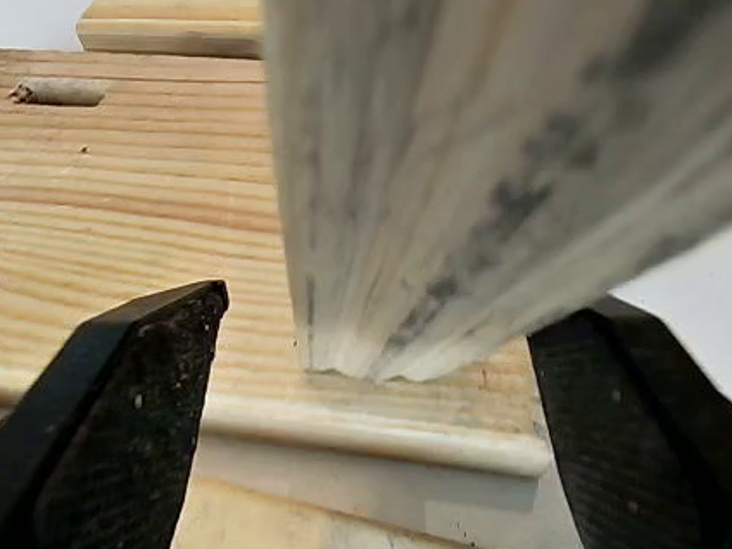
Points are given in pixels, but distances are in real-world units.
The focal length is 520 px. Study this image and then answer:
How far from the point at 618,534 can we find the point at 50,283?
0.472ft

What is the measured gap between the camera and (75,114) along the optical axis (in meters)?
0.182

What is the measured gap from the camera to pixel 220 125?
17.7cm

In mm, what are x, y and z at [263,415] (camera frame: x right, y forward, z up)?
(-25, 128, -34)

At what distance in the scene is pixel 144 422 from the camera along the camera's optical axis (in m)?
0.069

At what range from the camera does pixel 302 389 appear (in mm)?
128

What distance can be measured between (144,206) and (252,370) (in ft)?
0.212

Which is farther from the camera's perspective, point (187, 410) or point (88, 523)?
point (187, 410)

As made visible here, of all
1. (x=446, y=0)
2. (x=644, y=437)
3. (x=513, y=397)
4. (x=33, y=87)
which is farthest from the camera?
(x=33, y=87)

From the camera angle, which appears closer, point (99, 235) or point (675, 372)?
point (675, 372)

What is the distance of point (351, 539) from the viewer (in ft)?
0.385

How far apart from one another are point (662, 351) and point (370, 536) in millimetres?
78

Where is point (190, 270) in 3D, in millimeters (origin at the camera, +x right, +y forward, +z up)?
(-49, 144, 1)

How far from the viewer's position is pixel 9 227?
6.06 inches

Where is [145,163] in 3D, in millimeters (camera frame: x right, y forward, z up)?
(-72, 167, 36)

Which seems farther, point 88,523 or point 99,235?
point 99,235

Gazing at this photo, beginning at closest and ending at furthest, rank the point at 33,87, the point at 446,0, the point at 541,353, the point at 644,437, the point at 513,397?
the point at 446,0 < the point at 644,437 < the point at 541,353 < the point at 513,397 < the point at 33,87

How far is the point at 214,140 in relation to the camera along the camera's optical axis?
0.172 metres

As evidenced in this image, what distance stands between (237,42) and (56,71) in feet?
0.231

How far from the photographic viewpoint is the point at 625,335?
7.0 centimetres

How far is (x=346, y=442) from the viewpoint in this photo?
5.18 inches
